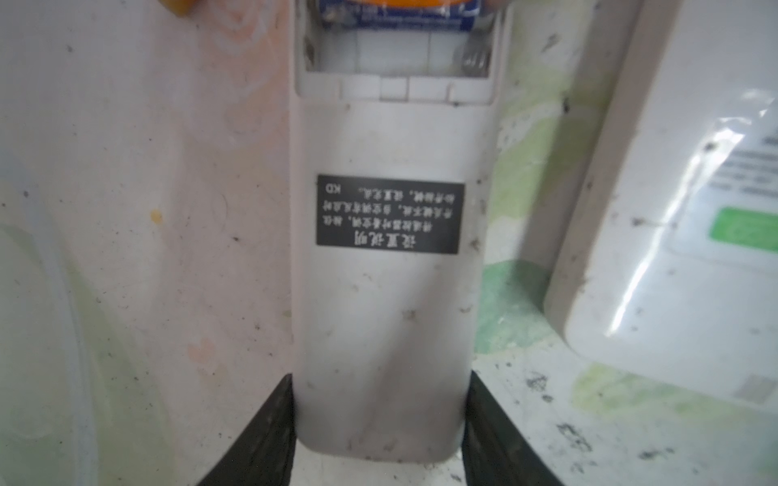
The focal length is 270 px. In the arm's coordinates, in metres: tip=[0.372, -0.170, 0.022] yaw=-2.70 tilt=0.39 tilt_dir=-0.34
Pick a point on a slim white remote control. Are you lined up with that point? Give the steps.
Slim white remote control: at (385, 295)
Spot straight below the gripper: (377, 391)
Error right in the image: about 0.005 m
Error up in the image: about 0.039 m
Image right, in the arm's axes = (cos(yaw), sin(yaw)) = (cos(-2.70), sin(-2.70)) = (-0.904, -0.427)
Image up, in the arm's axes = (-sin(yaw), cos(yaw)) = (0.427, -0.904)
Move = error right * image right + error up * image up = 0.005 * (-0.904, -0.427) + 0.039 * (0.427, -0.904) = (0.012, -0.037) m
Goal = tip + move = (0.372, -0.170) + (0.012, -0.037) = (0.384, -0.207) m
Distance to move = sqrt(0.012^2 + (-0.037)^2) = 0.039 m
Lined up (within 0.02 m)? 0.039 >= 0.02, so no
